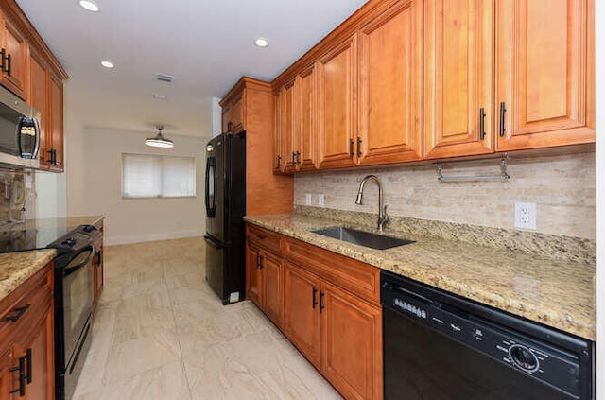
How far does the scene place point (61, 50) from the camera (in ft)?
7.70

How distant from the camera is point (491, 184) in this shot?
1.40 metres

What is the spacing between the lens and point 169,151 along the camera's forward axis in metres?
6.03

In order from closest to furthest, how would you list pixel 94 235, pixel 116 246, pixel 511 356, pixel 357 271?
pixel 511 356 < pixel 357 271 < pixel 94 235 < pixel 116 246

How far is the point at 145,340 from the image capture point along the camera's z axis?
83.5 inches

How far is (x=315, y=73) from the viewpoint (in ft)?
7.37

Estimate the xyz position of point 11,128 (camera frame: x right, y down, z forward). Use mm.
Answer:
(-1696, -419, 1559)

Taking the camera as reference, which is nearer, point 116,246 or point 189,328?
point 189,328

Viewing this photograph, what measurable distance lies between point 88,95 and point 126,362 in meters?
3.42

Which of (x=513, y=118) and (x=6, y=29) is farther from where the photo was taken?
(x=6, y=29)

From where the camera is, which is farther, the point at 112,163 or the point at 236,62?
the point at 112,163

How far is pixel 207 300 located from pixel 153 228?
3838 millimetres

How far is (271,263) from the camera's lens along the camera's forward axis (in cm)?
225

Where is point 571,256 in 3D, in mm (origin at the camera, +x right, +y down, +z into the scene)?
(1130, 238, 1122)

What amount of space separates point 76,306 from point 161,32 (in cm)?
202

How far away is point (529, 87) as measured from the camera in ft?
3.38

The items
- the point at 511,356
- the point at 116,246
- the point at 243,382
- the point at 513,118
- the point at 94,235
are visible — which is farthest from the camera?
the point at 116,246

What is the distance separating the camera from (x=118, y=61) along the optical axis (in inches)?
101

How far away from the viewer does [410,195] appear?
1.83 meters

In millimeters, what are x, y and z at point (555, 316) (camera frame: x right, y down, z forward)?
(662, 304, 699)

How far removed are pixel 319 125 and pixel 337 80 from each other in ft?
1.22

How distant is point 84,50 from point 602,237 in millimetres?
3432

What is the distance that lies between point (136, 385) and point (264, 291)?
3.49 feet
